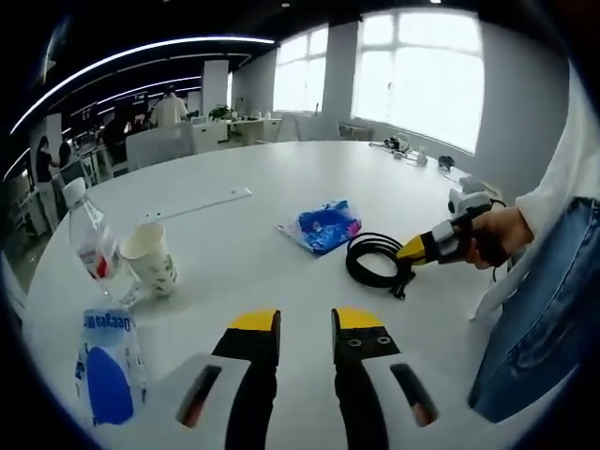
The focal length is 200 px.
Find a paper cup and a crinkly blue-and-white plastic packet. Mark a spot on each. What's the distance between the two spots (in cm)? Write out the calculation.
Paper cup: at (144, 250), depth: about 16.2 cm
Crinkly blue-and-white plastic packet: at (322, 229), depth: about 34.8 cm
Difference in the image plane: about 20.6 cm
Depth difference = 34.8 - 16.2 = 18.6 cm
Total distance = sqrt(difference in the image plane^2 + depth difference^2) = sqrt(20.6^2 + 18.6^2) = 27.8 cm
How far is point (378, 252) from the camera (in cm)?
31.7
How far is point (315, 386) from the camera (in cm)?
14.0
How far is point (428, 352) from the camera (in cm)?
16.1
